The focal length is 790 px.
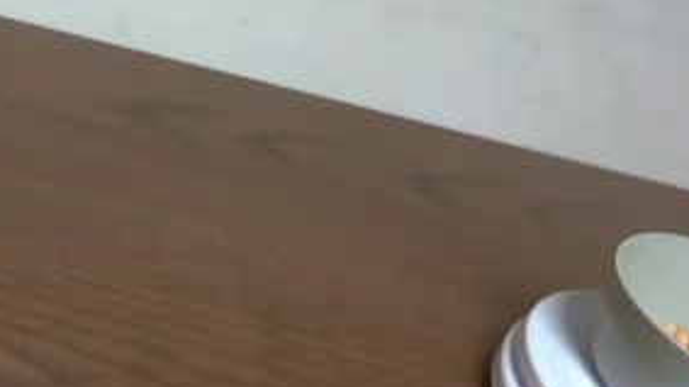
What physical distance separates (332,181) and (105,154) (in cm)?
14.7

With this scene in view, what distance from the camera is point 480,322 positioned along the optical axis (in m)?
0.44

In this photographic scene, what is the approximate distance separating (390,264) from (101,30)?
295 mm

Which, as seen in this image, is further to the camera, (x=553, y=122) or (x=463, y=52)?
(x=553, y=122)

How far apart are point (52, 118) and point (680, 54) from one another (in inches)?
18.57

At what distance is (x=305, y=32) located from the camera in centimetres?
60.9

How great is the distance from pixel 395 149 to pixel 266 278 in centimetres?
21.1

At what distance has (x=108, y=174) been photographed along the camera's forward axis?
43.8cm

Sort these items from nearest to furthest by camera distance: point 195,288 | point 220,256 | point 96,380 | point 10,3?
point 96,380 < point 195,288 < point 220,256 < point 10,3

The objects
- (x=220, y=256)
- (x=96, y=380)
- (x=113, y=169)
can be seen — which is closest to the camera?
(x=96, y=380)

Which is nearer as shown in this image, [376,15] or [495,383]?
[495,383]

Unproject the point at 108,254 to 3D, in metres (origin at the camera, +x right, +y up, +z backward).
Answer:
(-0.116, -0.030, -0.378)

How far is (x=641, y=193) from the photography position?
2.212ft

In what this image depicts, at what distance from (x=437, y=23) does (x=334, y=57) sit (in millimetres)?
79

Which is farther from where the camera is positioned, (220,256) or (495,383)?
(220,256)

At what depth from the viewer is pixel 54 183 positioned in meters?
0.41

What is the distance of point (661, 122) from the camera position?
0.69 meters

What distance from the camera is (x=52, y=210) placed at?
391 millimetres

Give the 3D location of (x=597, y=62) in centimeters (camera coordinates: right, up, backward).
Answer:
(18.7, 10.0, -65.3)

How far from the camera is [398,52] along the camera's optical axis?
2.060 feet

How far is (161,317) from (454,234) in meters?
0.22

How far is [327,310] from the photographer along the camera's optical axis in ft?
1.33

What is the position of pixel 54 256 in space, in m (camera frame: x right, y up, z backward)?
(-0.139, -0.031, -0.363)
